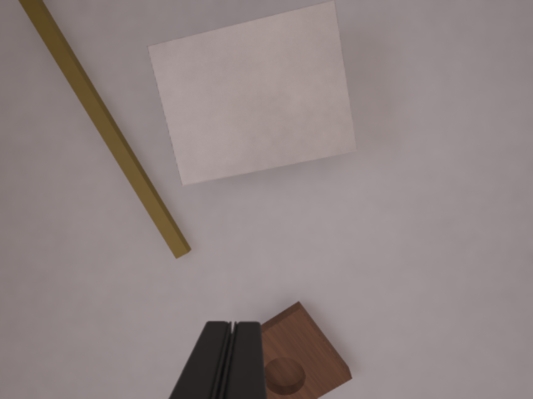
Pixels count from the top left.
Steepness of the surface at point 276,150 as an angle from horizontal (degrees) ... 0
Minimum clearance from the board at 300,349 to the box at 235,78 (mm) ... 120
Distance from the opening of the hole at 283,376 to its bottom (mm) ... 10
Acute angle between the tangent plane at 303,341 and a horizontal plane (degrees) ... 0
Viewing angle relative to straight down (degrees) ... 10
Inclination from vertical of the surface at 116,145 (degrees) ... 90
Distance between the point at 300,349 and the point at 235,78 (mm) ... 218
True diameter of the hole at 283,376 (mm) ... 37
